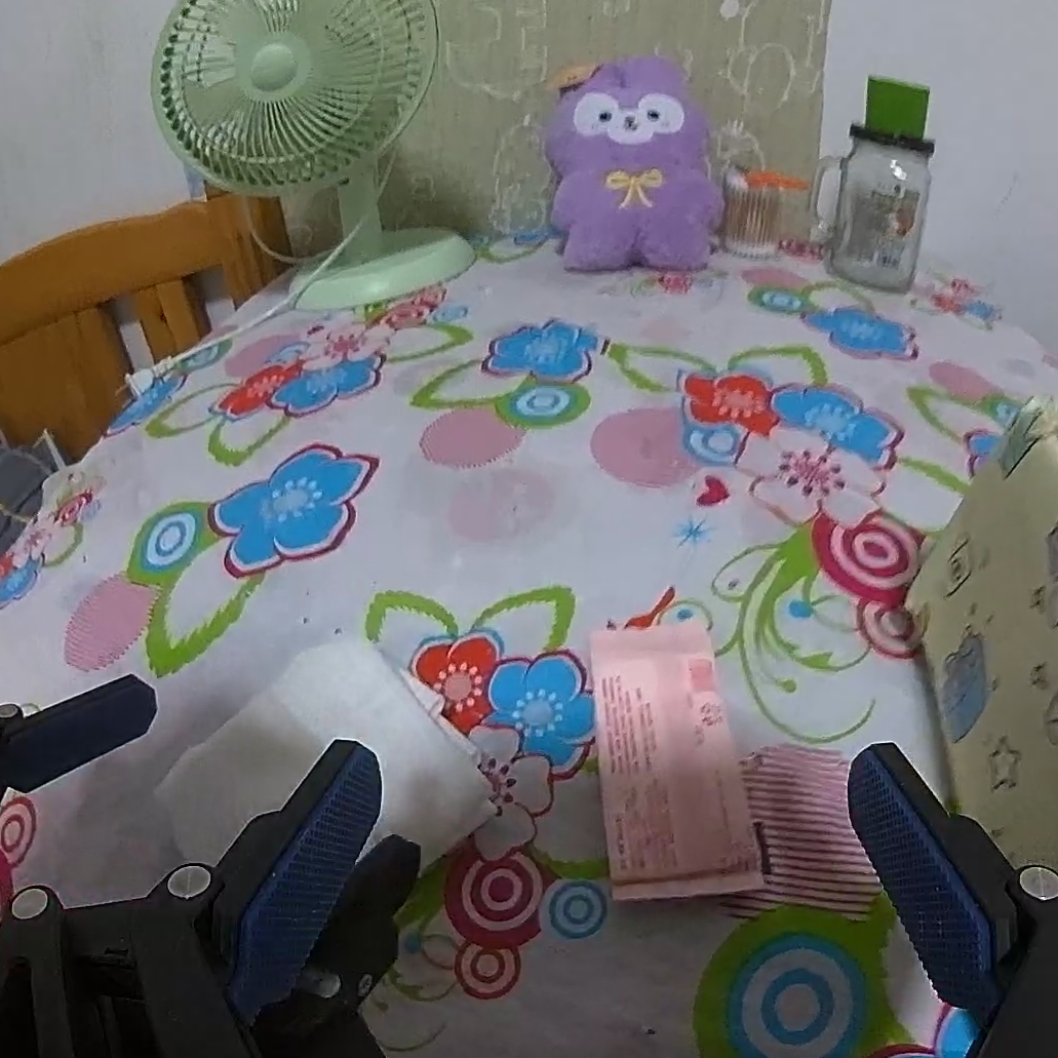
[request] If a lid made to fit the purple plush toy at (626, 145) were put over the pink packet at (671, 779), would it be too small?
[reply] no
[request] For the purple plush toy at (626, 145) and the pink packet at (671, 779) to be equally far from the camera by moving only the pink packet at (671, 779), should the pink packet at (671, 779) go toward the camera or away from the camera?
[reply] away from the camera
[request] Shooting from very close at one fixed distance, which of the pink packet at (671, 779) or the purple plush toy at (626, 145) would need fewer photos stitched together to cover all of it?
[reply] the pink packet
